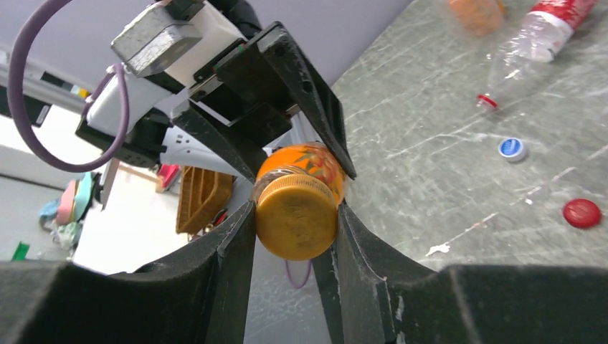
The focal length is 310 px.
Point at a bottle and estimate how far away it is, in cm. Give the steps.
Location: (553, 18)
Endpoints: (514, 36), (549, 61)
Apparent size = √((549 - 514)² + (61 - 36)²) = 43 px
True size ≈ 5.7 cm
Distance from the camera = focal length · true size / apparent size = 310 · 5.7 / 43 = 41.1 cm
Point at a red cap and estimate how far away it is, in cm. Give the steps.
Location: (581, 211)
Endpoints: (582, 198), (582, 228)
Apparent size = 228 - 198 = 30 px
True size ≈ 3.3 cm
Distance from the camera = focal length · true size / apparent size = 310 · 3.3 / 30 = 34.1 cm
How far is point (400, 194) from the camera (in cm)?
54.0
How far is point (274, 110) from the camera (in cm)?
27.5
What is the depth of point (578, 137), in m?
0.38
